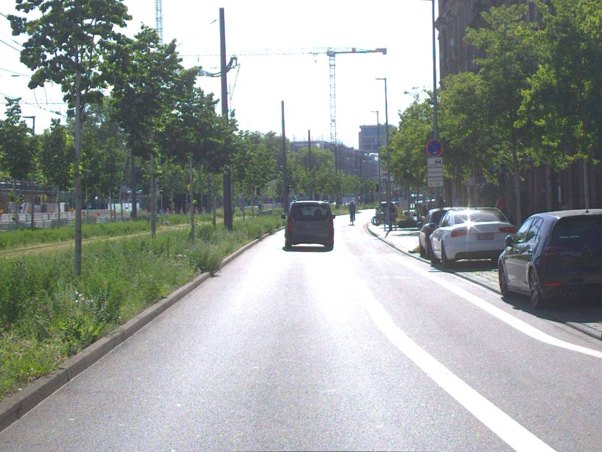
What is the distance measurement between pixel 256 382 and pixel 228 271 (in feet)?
58.9

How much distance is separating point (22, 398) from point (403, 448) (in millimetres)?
3004

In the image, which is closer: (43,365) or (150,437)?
(150,437)

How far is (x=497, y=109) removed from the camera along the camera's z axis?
129ft

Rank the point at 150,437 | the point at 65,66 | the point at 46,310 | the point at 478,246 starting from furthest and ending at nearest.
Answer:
the point at 478,246 > the point at 65,66 > the point at 46,310 > the point at 150,437

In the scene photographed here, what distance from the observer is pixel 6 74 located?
54.6 m

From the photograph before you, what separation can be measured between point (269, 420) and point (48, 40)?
11.3 m

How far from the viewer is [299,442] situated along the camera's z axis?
8475 mm

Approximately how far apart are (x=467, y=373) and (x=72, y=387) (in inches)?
147

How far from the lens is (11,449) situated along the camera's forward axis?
26.8ft

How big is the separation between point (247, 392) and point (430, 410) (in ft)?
5.45

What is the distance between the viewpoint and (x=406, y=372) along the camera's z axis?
40.0 ft

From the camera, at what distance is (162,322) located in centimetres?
1699

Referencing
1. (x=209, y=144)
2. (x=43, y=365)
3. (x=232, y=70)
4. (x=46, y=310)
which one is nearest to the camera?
(x=43, y=365)

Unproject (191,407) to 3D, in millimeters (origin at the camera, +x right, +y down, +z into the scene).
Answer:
(-839, 1386, 9924)

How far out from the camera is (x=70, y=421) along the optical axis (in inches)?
365

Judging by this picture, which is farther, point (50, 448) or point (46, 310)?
point (46, 310)

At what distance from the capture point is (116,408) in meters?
9.80

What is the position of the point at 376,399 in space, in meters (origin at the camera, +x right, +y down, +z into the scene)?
(0.61, 1.39, 10.39)

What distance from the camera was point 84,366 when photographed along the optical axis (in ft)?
38.0

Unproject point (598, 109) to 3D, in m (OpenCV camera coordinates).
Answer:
(6.51, -2.54, 28.15)

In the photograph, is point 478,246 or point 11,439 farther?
point 478,246

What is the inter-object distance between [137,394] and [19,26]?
993 centimetres
